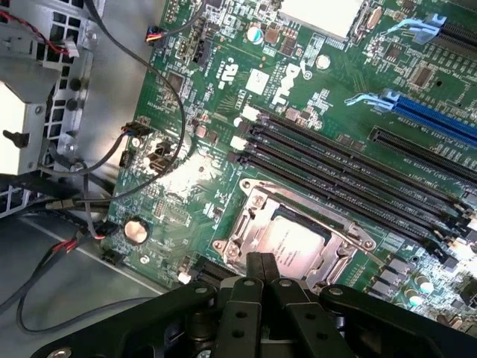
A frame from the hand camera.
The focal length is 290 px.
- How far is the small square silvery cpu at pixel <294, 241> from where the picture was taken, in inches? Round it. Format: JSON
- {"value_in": 8}
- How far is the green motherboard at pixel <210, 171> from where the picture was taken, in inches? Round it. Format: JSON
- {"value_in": 8}
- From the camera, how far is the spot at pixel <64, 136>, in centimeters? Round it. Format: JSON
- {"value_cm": 25}
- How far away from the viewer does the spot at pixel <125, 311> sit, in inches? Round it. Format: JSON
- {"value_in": 3}
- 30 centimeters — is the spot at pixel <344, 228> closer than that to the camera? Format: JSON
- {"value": true}
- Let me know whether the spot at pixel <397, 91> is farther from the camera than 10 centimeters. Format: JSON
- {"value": true}
